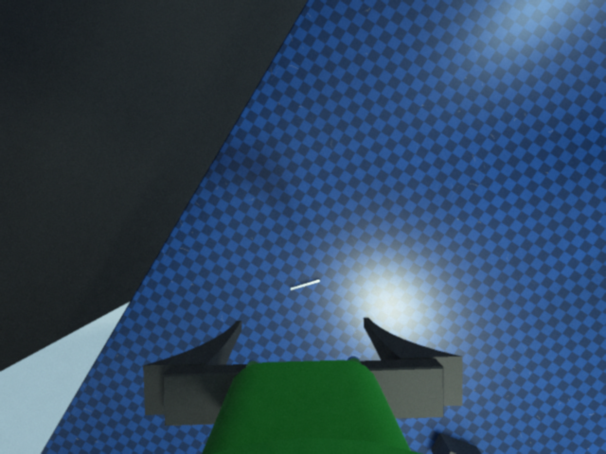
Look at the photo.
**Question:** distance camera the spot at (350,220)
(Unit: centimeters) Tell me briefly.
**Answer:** The distance from the camera to the spot at (350,220) is 25.7 centimeters.

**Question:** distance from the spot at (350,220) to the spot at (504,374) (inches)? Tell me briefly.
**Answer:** The straight-line distance between the spot at (350,220) and the spot at (504,374) is 8.9 inches.

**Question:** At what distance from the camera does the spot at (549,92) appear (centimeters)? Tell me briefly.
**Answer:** Measured from the camera, the spot at (549,92) is 24.4 centimeters away.

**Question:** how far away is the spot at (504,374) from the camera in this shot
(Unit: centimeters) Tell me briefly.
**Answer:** From the lens, the spot at (504,374) is about 26.7 centimeters away.

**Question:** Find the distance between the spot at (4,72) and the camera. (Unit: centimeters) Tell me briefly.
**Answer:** The spot at (4,72) sits 18.9 centimeters from the camera.

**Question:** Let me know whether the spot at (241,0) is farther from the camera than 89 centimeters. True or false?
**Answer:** False

